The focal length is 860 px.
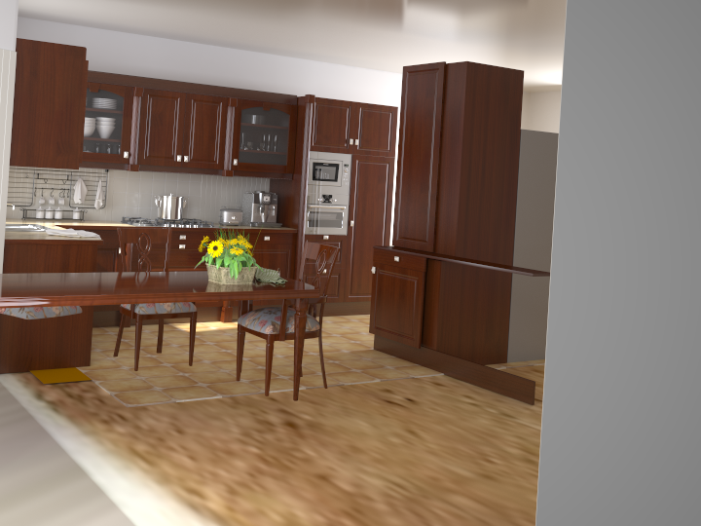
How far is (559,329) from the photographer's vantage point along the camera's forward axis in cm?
157

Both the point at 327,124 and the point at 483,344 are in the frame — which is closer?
the point at 483,344

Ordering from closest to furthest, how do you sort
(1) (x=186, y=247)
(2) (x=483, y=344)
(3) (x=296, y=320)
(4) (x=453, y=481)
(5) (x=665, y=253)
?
(5) (x=665, y=253) → (4) (x=453, y=481) → (3) (x=296, y=320) → (2) (x=483, y=344) → (1) (x=186, y=247)

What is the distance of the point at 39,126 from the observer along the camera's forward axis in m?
5.29

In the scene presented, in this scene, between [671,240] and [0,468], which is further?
[0,468]

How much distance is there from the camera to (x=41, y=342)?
5.45 metres

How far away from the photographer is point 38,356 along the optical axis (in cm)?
545

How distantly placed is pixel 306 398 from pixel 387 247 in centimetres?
168

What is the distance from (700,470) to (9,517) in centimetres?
250

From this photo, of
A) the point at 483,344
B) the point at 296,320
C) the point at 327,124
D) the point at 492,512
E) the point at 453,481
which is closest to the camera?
the point at 492,512

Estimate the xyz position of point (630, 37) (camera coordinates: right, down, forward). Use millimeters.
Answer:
(532, -426, 1593)

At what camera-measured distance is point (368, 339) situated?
7132mm

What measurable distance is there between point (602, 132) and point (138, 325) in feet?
11.8

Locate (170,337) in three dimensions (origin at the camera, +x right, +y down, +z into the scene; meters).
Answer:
(-1.38, 0.56, 6.72)

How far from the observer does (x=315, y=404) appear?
5.09 m

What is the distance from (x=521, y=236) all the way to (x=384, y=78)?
10.1 ft

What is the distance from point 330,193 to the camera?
7988 millimetres

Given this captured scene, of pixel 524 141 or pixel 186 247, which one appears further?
pixel 186 247

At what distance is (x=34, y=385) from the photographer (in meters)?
5.14

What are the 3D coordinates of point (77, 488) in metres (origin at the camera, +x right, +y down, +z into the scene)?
(-1.10, 0.90, 3.61)

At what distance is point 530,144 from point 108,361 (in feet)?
11.1

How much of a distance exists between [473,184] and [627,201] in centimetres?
455

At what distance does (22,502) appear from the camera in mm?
3439
